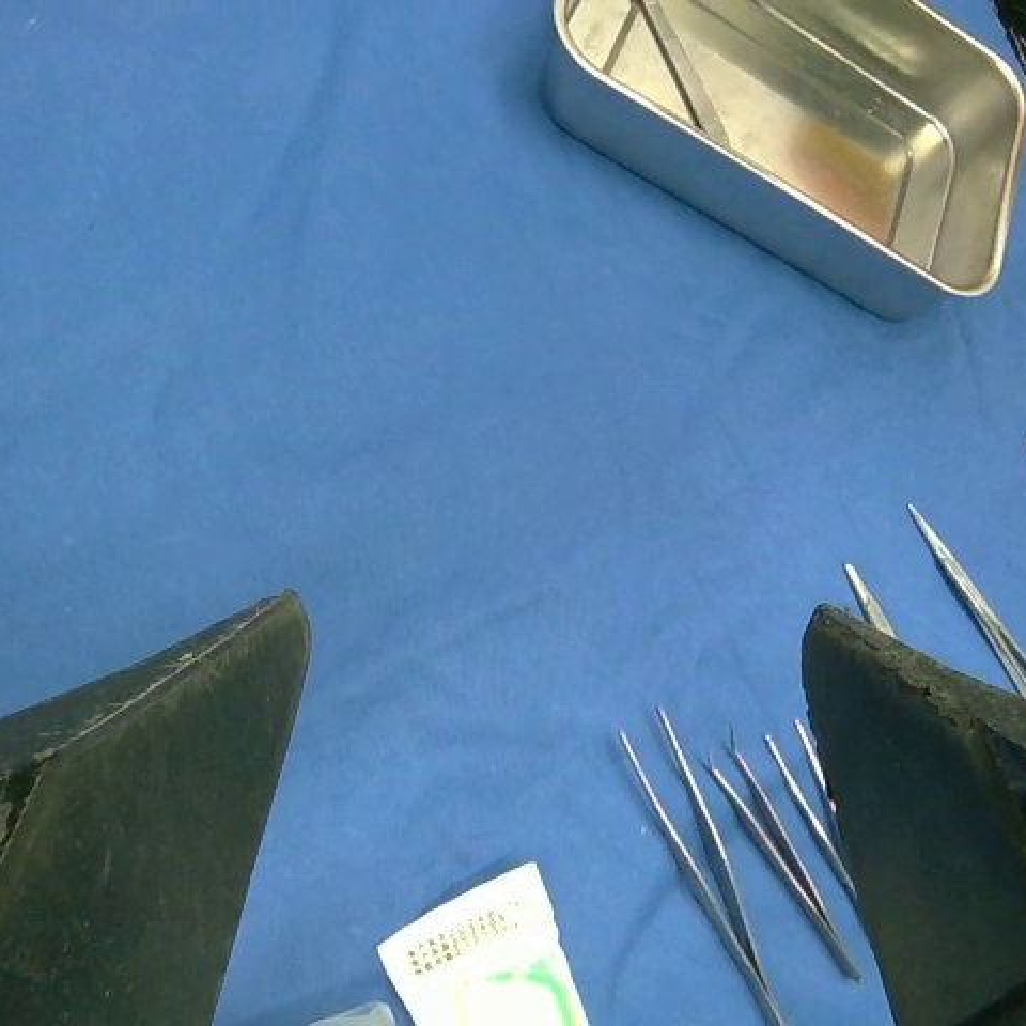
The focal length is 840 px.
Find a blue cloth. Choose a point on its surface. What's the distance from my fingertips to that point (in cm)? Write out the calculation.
Where the fingertips would meet: at (549, 625), depth ≈ 14.9 cm
Blue cloth: at (272, 304), depth ≈ 31.7 cm
Forward = object depth − fingertip depth = 31.7 − 14.9 = 16.8 cm
Right of the fingertips ≈ -10.7 cm
Down from the fingertips ≈ -10.0 cm
Straight-line distance = √(forward² + right² + down²) = √(16.8² + (-10.7)² + (-10.0)²) = 22.3 cm
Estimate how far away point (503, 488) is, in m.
0.332
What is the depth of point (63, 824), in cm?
7.8
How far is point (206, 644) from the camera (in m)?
0.118
